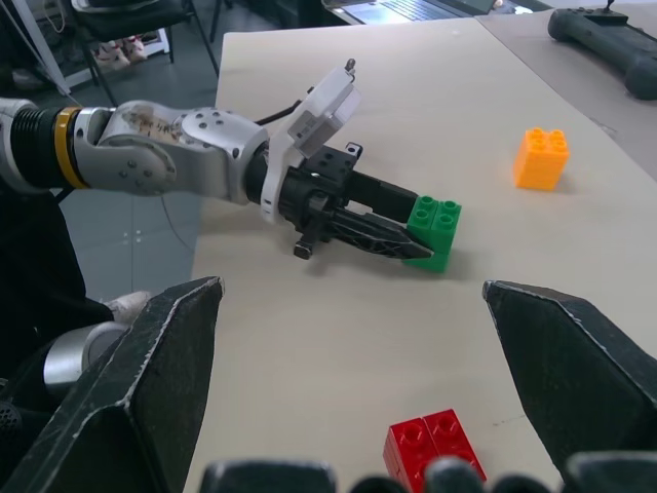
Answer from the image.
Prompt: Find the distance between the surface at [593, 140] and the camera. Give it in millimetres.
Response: 393mm

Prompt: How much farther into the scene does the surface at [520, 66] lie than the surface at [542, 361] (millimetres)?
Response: 438mm

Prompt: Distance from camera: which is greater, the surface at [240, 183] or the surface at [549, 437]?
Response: the surface at [240, 183]

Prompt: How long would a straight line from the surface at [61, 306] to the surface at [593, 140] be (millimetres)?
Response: 977mm

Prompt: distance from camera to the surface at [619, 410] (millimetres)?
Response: 61mm

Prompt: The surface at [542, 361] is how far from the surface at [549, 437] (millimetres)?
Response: 14mm

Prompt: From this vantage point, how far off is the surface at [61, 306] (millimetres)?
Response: 862mm

